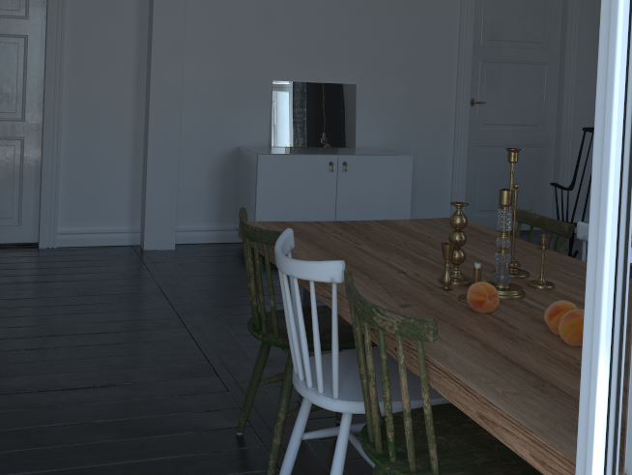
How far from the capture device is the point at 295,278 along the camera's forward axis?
7.97 feet

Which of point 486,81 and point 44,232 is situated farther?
point 486,81

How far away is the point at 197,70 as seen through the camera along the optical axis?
621 centimetres

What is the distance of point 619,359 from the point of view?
14.6 metres

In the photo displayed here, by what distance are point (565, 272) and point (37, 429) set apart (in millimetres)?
1957

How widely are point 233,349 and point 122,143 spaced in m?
2.52

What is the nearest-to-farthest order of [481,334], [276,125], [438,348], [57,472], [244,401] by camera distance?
[438,348], [481,334], [57,472], [244,401], [276,125]

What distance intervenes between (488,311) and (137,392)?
179 cm

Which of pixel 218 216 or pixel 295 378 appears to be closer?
pixel 295 378

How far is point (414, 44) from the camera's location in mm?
6769

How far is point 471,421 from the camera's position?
2351mm

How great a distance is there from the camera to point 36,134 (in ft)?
19.6

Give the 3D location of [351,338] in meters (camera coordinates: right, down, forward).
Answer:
(0.12, 0.33, 2.98)

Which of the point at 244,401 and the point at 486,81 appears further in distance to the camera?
the point at 486,81

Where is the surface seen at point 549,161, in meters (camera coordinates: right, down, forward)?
(2.05, -0.67, 7.49)

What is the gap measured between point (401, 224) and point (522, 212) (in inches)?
19.5

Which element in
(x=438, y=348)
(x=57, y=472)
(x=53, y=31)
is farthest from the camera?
(x=53, y=31)

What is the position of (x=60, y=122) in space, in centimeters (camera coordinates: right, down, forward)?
(-180, -80, 593)

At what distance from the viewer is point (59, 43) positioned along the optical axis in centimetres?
582

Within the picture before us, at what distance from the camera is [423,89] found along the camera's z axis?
271 inches

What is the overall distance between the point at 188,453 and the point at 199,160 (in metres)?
3.53

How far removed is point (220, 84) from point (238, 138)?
43 centimetres

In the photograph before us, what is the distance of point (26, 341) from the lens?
4.16m
